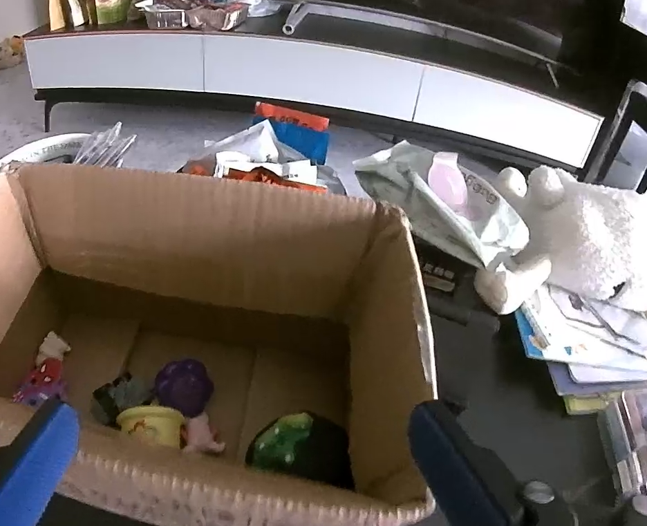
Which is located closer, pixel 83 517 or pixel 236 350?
pixel 83 517

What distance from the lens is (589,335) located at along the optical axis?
35.5 cm

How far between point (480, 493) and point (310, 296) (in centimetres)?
17.5

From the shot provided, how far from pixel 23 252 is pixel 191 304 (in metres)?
0.116

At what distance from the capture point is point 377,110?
1.219 m

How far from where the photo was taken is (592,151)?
121.3 centimetres

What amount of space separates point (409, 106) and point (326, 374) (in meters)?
1.087

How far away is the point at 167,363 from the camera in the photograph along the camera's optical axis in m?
0.261

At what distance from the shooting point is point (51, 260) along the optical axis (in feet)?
0.771

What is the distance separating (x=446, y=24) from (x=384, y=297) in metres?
1.442

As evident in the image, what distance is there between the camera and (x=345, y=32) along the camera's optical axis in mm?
1210

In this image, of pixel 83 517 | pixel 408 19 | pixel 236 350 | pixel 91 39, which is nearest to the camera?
pixel 83 517

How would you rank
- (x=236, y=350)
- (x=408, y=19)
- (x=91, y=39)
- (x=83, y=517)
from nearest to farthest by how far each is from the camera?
(x=83, y=517) < (x=236, y=350) < (x=91, y=39) < (x=408, y=19)

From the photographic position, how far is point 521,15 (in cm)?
121.9

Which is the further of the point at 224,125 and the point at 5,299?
the point at 224,125

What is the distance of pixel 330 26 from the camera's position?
1242mm

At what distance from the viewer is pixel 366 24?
1319 millimetres

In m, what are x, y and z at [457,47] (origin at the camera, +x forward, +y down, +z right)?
(1.296, -0.738, 0.494)

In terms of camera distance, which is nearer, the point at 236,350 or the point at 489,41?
the point at 236,350

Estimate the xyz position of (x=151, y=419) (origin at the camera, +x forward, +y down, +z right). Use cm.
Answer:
(22.4, 9.3, -9.9)

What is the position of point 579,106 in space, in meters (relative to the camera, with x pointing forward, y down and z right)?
(1.133, -0.498, 0.851)

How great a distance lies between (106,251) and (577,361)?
1.284ft

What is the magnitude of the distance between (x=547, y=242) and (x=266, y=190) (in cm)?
28.9
